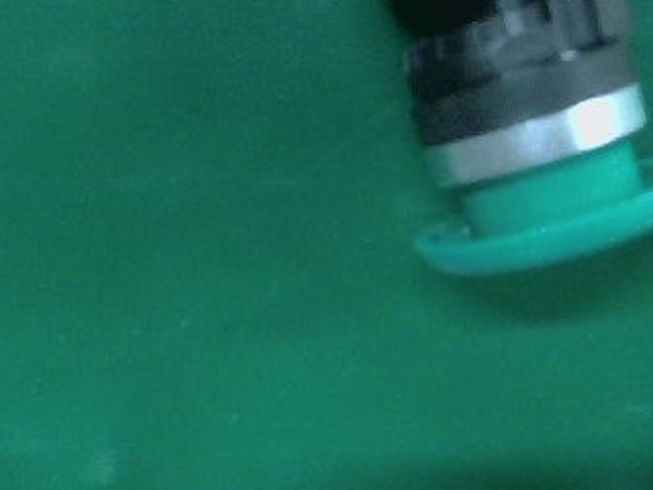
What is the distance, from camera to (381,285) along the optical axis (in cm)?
14.0

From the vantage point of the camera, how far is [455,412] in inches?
5.64

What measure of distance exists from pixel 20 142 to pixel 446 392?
75 millimetres

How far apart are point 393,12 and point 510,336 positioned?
0.171ft

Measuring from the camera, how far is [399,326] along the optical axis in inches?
5.54

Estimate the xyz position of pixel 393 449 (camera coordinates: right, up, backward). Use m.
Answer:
(0.011, -0.032, -0.144)

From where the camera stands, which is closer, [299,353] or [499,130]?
[499,130]

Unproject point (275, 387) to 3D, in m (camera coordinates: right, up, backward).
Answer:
(-0.008, -0.022, -0.142)

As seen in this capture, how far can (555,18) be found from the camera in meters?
0.12

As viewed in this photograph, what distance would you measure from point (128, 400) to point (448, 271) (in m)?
0.05

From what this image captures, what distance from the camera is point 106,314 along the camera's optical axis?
13.9 cm

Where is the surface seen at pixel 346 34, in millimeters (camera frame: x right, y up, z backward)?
(3, 31, -133)

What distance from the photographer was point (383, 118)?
0.14 m

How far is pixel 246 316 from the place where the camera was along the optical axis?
0.459 ft

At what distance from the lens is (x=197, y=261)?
138 mm

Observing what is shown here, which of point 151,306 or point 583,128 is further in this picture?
point 151,306

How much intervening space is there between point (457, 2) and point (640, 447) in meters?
0.07

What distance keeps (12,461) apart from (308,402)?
0.05m

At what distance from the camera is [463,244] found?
0.430ft

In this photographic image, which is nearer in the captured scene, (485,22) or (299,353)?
(485,22)

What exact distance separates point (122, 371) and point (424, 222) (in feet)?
0.17
